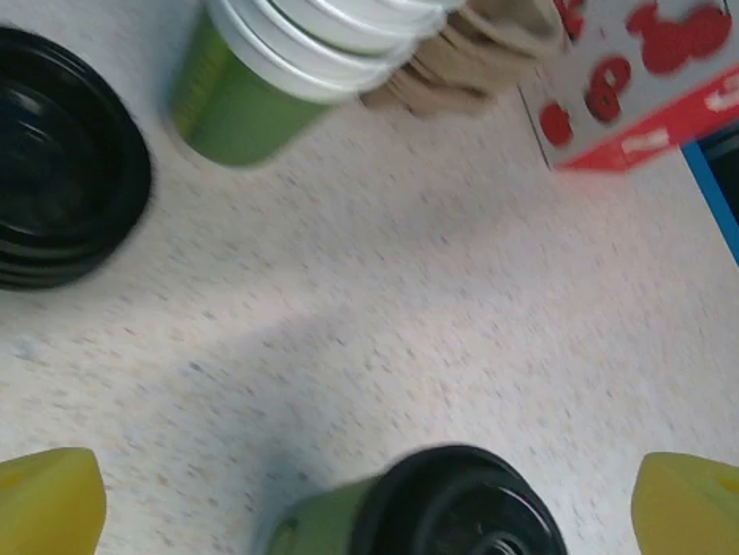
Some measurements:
Input: Of the surface at (557, 387) and the surface at (176, 184), which lies nearer to the camera?
Output: Of the surface at (557, 387) and the surface at (176, 184), nearest the camera position is the surface at (176, 184).
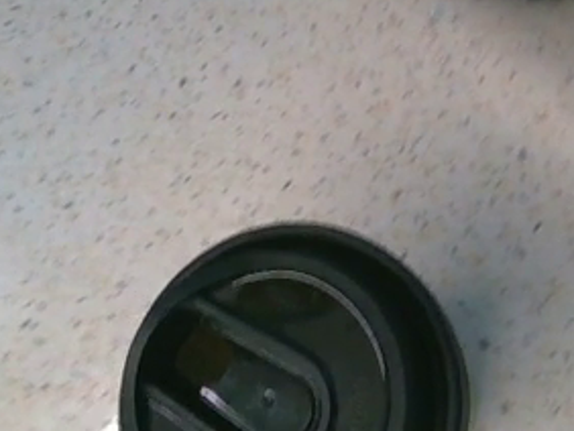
Input: Of the surface at (288, 279) and the surface at (477, 141), which lies nearer to the camera?
Output: Of the surface at (288, 279) and the surface at (477, 141), nearest the camera position is the surface at (288, 279).
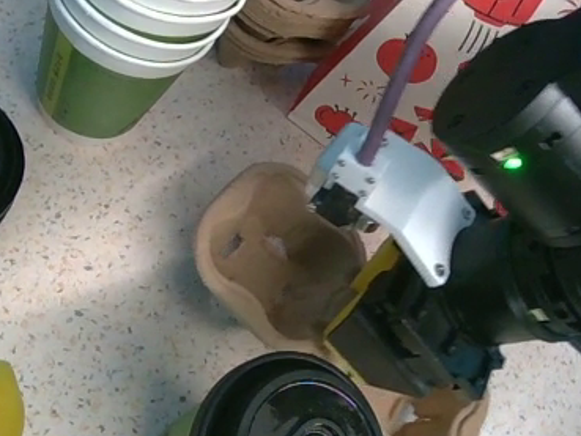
Input: Of the surface at (421, 206) and the surface at (136, 419), which lies nearer to the camera?
Output: Of the surface at (421, 206) and the surface at (136, 419), nearest the camera position is the surface at (421, 206).
